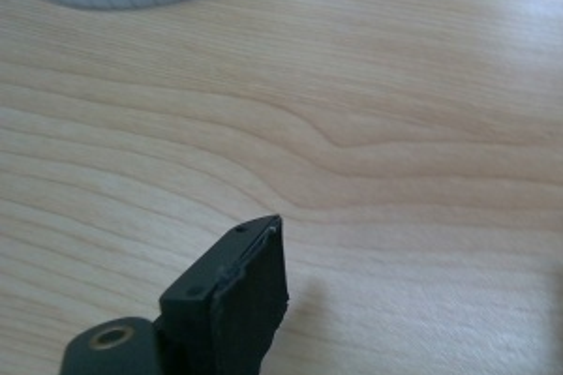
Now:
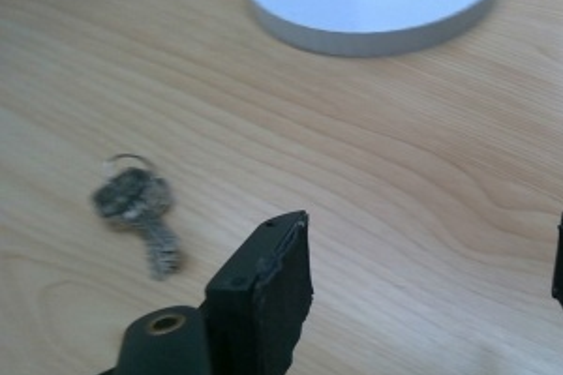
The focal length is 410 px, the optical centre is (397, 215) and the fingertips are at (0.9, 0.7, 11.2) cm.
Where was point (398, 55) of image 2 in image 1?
out of view
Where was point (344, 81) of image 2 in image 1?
[138, 36]
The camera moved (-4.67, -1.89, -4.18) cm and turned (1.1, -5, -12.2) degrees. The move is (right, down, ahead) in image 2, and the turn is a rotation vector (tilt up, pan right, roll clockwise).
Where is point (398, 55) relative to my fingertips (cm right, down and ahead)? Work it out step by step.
Match in image 1: out of view, so can't triangulate
Depth by eye: about 23.3 cm
Right of the camera = (x - centre x) * depth / focal length = (398 - 397) * 23.3 / 410 = 0.1 cm
Down from the camera = (y - centre y) * depth / focal length = (55 - 215) * 23.3 / 410 = -9.1 cm
From the fingertips = (right, down, depth) - fingertips = (0.1, -9.1, 23.3) - (0.9, 0.7, 11.2) = (-0.8, -9.8, 12.1) cm
Between the fingers? no
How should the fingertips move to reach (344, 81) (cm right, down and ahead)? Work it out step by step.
Match in image 1: (138, 36)
Lens distortion: small
Without the rotation = (138, 36) rotated by (-1.1, 5, 12.2) degrees = (227, 9)
Shift in x = 227 - 344 = -117 px
Pixels from centre = 227 - 397 = -170 px
Depth = (focal length * move right - pixels from centre * move ahead) / shift = (410 * (-4.67) - (-170) * (-4.18)) / (-117) = (-1914.7 - 710.6) / (-117) = -2625.3 / (-117) = 22.4 cm
Right of the camera = (x - centre x) * depth / focal length = (344 - 397) * 22.4 / 410 = -2.9 cm
Down from the camera = (y - centre y) * depth / focal length = (81 - 215) * 22.4 / 410 = -7.3 cm
From the fingertips = (right, down, depth) - fingertips = (-2.9, -7.3, 22.4) - (0.9, 0.7, 11.2) = (-3.8, -8.0, 11.2) cm
Between the fingers? no
